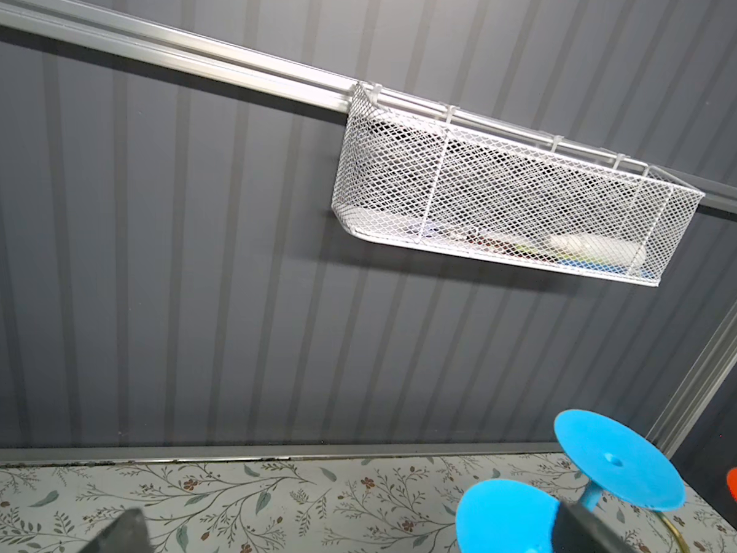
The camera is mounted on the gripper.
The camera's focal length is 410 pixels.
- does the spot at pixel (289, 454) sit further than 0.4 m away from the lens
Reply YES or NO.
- YES
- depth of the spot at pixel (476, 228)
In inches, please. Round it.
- about 16 in
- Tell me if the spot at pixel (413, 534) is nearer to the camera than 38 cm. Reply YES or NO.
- NO
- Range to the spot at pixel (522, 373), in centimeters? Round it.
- about 70 cm
